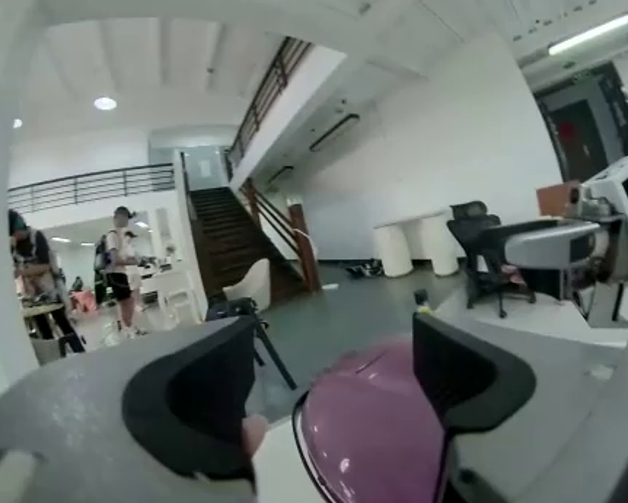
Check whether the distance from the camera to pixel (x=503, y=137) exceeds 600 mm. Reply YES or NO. YES
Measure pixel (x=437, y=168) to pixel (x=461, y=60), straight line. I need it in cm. About 132.9 cm, straight-line.
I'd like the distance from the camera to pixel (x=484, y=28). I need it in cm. It's roughly 114.6 cm from the lens.
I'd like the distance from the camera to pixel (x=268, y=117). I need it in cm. About 300.2 cm.
